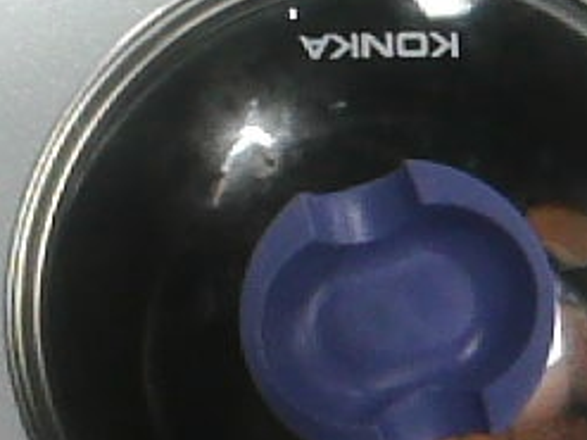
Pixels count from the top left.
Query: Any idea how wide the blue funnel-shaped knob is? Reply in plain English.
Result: About 62 mm across.
